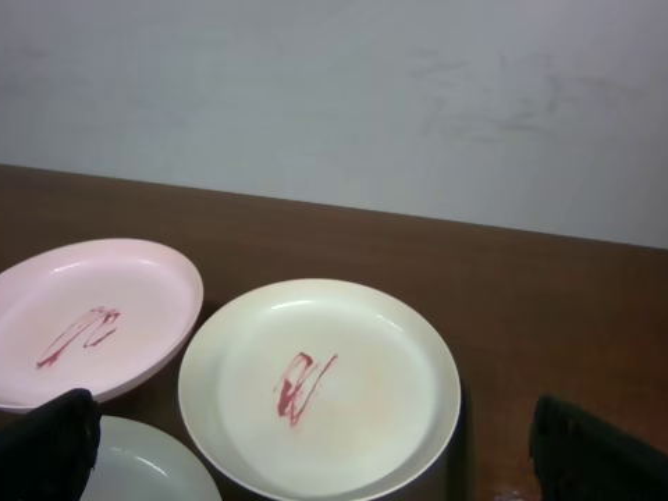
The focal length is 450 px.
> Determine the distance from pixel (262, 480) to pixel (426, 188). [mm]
They're about 446mm apart.
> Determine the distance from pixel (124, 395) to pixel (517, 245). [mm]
They're about 473mm apart.
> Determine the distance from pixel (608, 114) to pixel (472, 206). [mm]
They're about 184mm apart.
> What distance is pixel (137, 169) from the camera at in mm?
Around 664mm.
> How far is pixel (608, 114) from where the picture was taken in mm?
536mm from the camera.
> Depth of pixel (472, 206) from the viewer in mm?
It's 613mm away.
